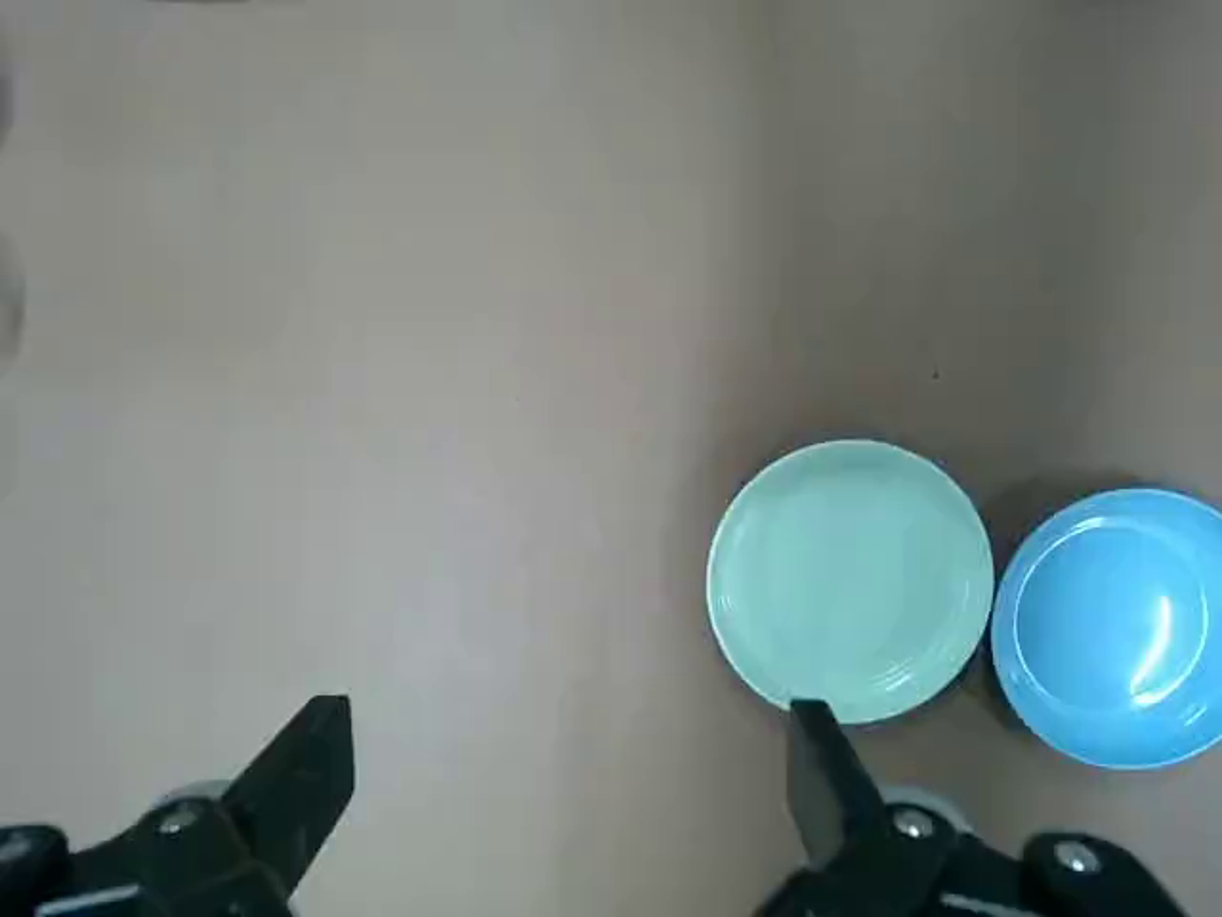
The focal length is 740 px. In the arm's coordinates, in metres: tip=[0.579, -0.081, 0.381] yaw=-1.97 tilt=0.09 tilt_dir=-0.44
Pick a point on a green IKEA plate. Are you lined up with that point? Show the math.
Green IKEA plate: pixel (850, 558)
Going straight down, the gripper lands at: (610, 521)
Gap right in the picture ~ 0.173 m
Gap up in the picture ~ -0.027 m
Picture right, in the arm's axes = (cos(yaw), sin(yaw)) = (cos(-1.97), sin(-1.97)) = (-0.389, -0.921)
Picture up, in the arm's axes = (-sin(yaw), cos(yaw)) = (0.921, -0.389)
Move = gap right * picture right + gap up * picture up = 0.173 * (-0.389, -0.921) + (-0.027) * (0.921, -0.389) = (-0.092, -0.149) m
Target = tip + move = (0.579, -0.081) + (-0.092, -0.149) = (0.487, -0.230) m
Length of the move = sqrt((-0.092)**2 + (-0.149)**2) = 0.175 m
Lined up (within 0.02 m)? 0.175 >= 0.02, so no
